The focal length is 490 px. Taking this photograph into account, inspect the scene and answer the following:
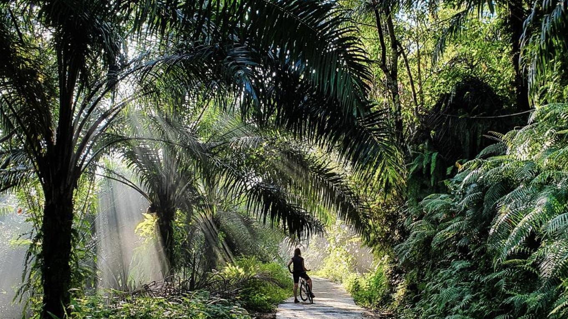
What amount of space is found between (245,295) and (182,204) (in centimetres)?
261

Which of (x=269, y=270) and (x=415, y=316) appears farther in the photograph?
(x=269, y=270)

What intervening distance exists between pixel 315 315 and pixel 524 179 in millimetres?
7136

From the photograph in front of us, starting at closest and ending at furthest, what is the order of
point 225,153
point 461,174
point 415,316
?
point 461,174
point 415,316
point 225,153

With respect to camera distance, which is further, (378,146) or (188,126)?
(188,126)

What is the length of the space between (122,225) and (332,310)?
11.6 metres

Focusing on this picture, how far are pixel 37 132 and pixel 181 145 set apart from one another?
3.14m

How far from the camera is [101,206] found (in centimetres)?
2184

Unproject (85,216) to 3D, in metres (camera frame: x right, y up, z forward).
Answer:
(-5.09, -1.46, 12.51)

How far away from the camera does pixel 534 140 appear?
5371 millimetres

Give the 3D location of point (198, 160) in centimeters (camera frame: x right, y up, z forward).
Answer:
(-160, -1, 922)

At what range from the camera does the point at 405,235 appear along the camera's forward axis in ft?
34.2

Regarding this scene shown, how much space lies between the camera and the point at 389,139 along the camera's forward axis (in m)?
6.37

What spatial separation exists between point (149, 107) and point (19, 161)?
3051mm

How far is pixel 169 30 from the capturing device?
18.0 feet

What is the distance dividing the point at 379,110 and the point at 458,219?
6.17ft

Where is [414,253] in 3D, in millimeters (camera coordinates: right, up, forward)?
(2340, -1699, 8947)

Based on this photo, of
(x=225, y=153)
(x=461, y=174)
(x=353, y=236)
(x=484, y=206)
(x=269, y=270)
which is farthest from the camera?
(x=269, y=270)

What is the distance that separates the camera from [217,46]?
584 centimetres

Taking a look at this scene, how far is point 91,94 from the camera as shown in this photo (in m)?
6.54

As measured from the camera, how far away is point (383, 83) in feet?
35.6

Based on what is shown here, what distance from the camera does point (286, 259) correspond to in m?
48.3

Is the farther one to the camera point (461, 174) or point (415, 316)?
point (415, 316)
